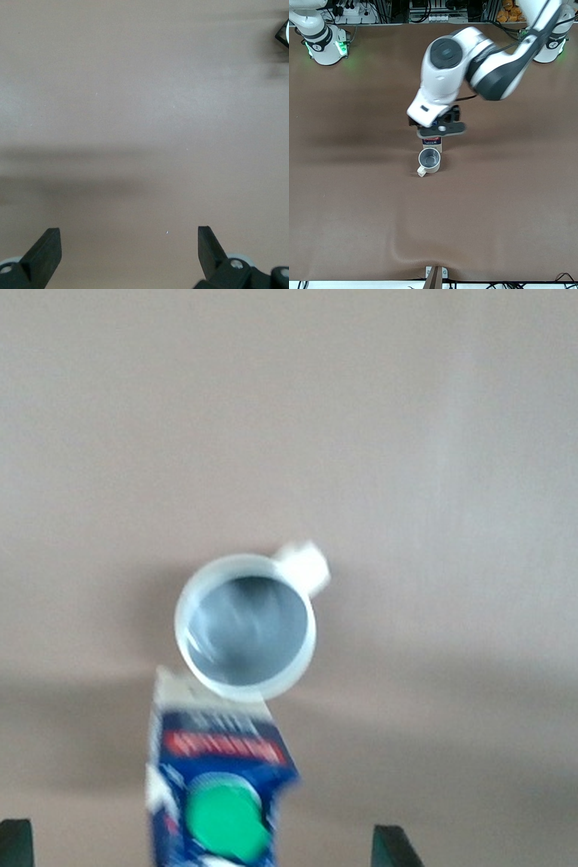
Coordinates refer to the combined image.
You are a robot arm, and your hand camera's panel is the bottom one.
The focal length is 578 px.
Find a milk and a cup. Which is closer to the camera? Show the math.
Milk: at (217, 819), depth ≈ 25.9 cm
Cup: at (245, 625), depth ≈ 43.4 cm
Compare the depths: 25.9 < 43.4
Answer: milk
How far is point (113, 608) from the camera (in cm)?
42.6
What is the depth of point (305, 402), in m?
0.414
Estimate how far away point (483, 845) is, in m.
0.487
